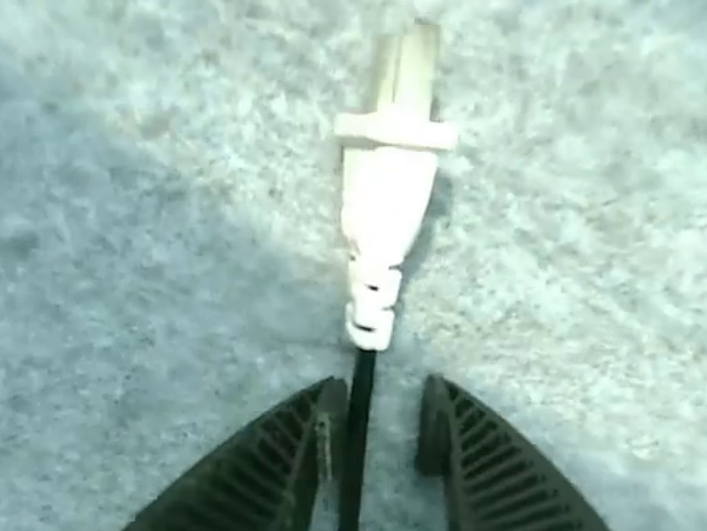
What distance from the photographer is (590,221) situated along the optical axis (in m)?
0.101

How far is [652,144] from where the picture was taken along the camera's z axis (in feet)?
0.321

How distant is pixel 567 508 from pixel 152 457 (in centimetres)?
7.8

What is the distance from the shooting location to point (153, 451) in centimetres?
12.2

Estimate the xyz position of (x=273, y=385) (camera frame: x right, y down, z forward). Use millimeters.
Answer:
(-15, 22, 115)

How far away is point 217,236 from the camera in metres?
0.111

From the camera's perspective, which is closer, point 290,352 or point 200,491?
point 200,491

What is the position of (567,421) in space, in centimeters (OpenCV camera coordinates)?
(3.8, 2.8, 10.9)

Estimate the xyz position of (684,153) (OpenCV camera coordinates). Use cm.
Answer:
(5.3, -1.8, 9.7)

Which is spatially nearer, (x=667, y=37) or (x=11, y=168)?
(x=667, y=37)

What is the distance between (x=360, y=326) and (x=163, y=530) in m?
0.044

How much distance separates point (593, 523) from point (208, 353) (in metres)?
0.070

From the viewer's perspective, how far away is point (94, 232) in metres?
0.115

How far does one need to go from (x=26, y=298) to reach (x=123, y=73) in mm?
45

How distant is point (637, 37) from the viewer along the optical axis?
9.5cm

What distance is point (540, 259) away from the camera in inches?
4.09

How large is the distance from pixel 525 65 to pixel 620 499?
0.258 feet

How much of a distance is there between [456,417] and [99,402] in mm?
68

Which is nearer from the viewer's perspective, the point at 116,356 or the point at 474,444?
the point at 474,444

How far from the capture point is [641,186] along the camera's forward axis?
99 millimetres

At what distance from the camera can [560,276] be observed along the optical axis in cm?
10.4
